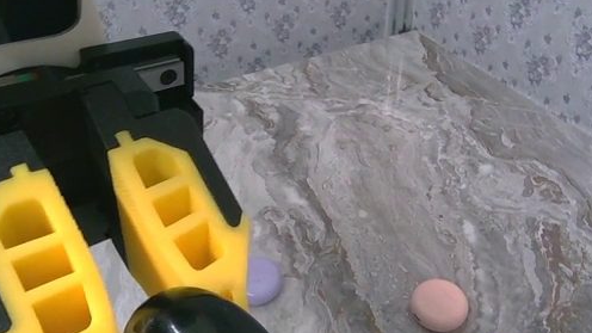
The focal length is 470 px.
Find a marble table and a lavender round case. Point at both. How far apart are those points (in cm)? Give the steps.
Marble table: at (504, 184), depth: about 54.4 cm
Lavender round case: at (261, 282), depth: about 42.6 cm
Offset in the image plane: about 28.6 cm
Depth offset = 54.4 - 42.6 = 11.8 cm
Distance = sqrt(offset in the image plane^2 + depth offset^2) = sqrt(28.6^2 + 11.8^2) = 30.9 cm
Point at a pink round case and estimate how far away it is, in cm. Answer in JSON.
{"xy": [439, 303], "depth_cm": 40.5}
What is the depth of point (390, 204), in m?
0.523
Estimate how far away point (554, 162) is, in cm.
57.2
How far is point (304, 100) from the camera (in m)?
0.687
